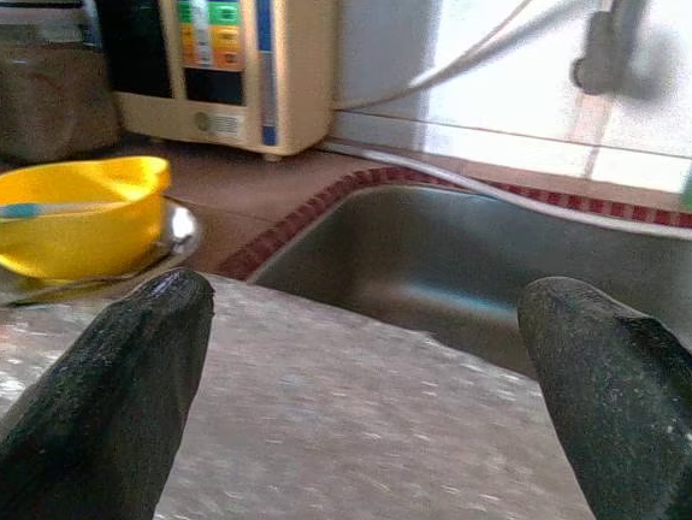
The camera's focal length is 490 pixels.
How far is the point at (619, 5) from the point at (555, 315) (cm)? Answer: roughly 48.0 centimetres
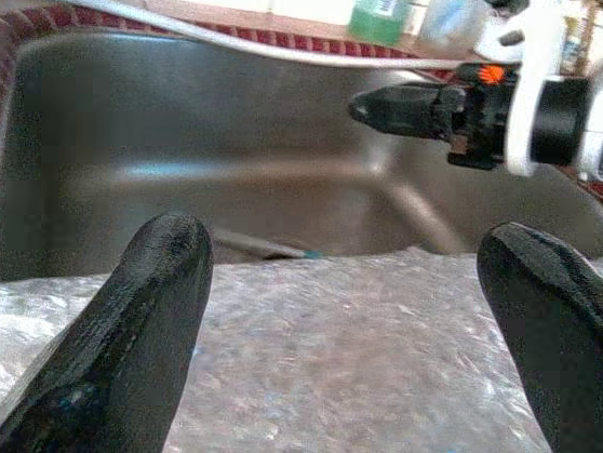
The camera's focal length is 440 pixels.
How far is the point at (244, 397) from the point at (196, 303) (cm)? Answer: roughly 3.2 centimetres
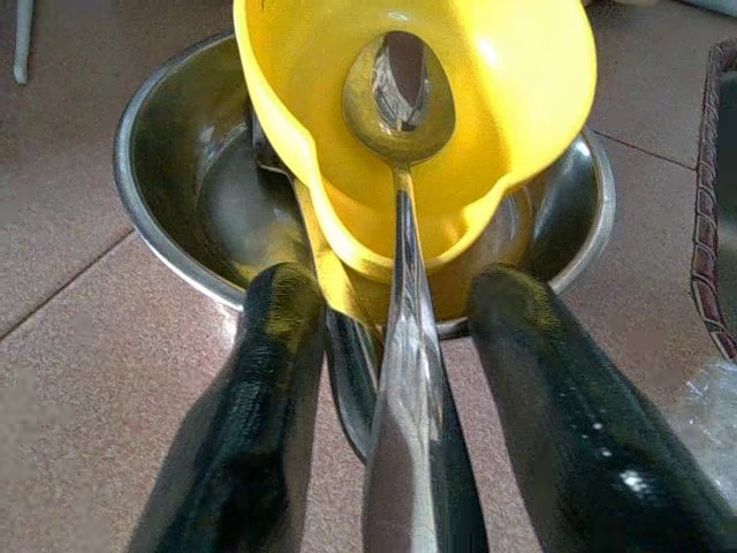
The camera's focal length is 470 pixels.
How far is the point at (447, 205) from the point at (602, 216) (cm)? Answer: roughly 5.3 centimetres
